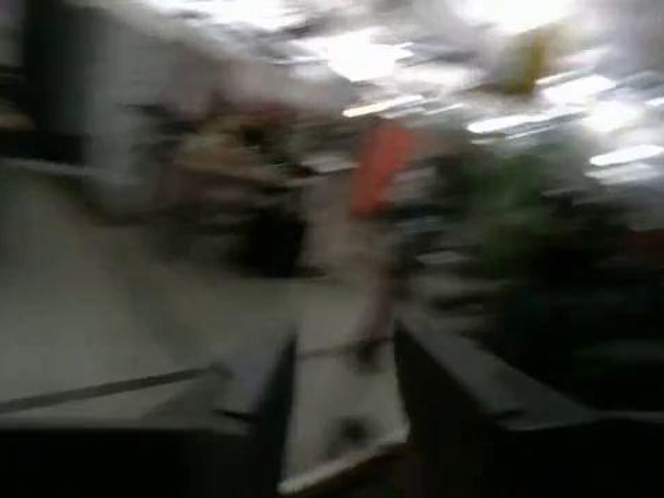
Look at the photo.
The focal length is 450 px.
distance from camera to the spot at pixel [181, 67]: 4.083 m
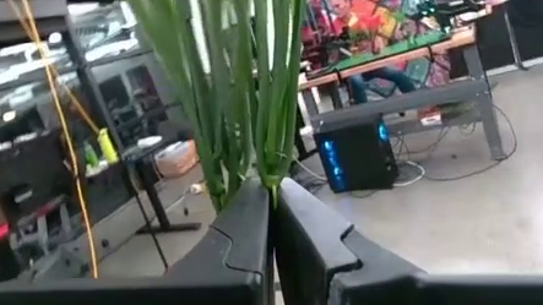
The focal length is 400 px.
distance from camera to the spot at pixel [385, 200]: 2.712 m
